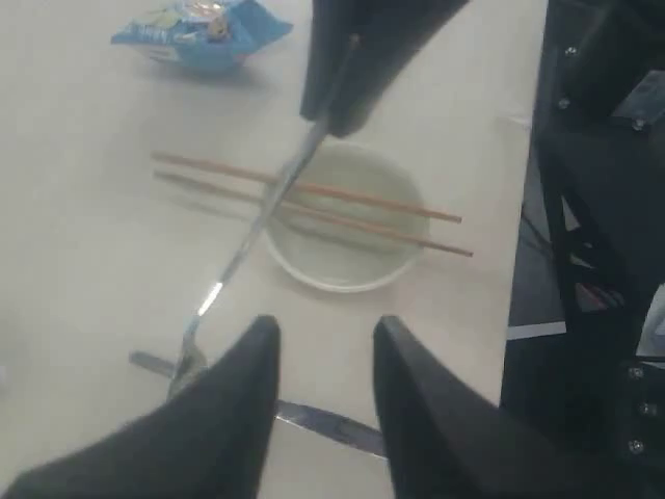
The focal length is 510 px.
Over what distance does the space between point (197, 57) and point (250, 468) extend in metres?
0.435

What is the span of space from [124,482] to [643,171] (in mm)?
530

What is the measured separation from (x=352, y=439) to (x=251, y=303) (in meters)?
0.125

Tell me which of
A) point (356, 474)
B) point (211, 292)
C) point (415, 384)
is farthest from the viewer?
point (211, 292)

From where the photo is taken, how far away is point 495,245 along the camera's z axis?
44.0 centimetres

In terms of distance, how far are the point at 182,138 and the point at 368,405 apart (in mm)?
289

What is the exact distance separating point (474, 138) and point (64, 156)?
1.244 ft

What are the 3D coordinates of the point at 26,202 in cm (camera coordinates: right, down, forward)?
(-25.8, -2.2, 43.7)

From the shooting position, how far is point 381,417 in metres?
0.111

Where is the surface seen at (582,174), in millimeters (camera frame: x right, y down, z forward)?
(230, -49, 474)

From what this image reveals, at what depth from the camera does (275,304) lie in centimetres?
40.3

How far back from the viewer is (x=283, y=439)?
1.165 ft

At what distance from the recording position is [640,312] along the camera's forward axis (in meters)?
0.429

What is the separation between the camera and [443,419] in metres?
0.074

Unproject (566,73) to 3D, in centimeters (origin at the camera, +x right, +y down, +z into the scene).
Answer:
(23.6, -15.5, 51.8)

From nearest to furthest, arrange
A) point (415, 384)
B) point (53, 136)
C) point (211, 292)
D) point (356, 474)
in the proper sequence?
point (415, 384), point (356, 474), point (211, 292), point (53, 136)

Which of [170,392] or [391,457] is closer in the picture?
[391,457]

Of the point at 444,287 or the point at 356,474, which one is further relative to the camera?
the point at 444,287

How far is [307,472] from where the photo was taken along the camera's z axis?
0.346 m

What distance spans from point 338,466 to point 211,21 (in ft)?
1.240

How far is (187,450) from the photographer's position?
0.206ft

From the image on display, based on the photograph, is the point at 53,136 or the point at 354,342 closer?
the point at 354,342

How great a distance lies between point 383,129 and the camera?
1.635 ft
